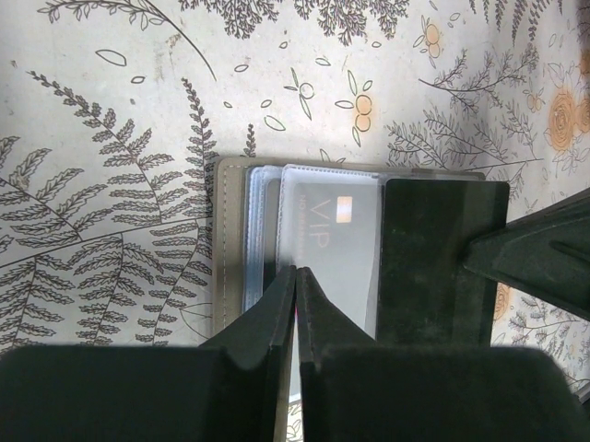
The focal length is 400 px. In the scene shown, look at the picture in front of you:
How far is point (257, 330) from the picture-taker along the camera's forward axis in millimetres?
87

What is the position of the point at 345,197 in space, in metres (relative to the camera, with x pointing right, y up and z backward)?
(0.021, 0.010, -0.164)

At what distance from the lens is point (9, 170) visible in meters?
0.110

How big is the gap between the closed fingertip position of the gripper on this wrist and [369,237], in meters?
0.042

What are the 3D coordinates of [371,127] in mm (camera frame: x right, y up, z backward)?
(35, 43, -182)

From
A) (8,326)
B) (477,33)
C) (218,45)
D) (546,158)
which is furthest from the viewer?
(546,158)

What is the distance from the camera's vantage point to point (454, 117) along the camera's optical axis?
0.705ft

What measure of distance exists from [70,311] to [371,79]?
15.1 cm

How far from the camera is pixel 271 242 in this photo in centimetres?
14.9

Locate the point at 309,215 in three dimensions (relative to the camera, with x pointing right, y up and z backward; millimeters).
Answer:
(6, 2, -155)

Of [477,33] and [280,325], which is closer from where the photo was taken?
[280,325]

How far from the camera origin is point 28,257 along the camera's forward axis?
0.115 metres

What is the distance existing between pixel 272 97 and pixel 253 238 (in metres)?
0.055

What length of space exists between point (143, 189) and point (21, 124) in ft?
0.121

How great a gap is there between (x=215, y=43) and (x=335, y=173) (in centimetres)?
6.5

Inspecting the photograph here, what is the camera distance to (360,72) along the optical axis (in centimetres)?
17.6

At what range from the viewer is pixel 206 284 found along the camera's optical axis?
0.145 metres

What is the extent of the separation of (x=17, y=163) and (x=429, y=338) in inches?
6.76

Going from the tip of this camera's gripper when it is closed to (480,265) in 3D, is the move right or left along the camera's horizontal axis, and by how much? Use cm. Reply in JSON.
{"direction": "right", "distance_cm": 8.0}

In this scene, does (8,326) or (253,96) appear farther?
(253,96)

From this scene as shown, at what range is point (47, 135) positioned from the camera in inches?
4.51

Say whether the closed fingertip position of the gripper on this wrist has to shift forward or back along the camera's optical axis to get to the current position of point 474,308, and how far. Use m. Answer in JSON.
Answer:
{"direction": "forward", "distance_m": 0.031}

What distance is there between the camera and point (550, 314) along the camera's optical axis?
11.91 inches

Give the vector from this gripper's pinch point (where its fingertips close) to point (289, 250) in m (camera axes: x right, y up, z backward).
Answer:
(-0.003, 0.009, -0.004)

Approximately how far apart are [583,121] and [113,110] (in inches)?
13.23

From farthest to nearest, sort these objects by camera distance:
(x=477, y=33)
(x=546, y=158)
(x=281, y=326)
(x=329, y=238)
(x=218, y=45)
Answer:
(x=546, y=158)
(x=477, y=33)
(x=329, y=238)
(x=218, y=45)
(x=281, y=326)

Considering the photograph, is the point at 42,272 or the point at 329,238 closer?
the point at 42,272
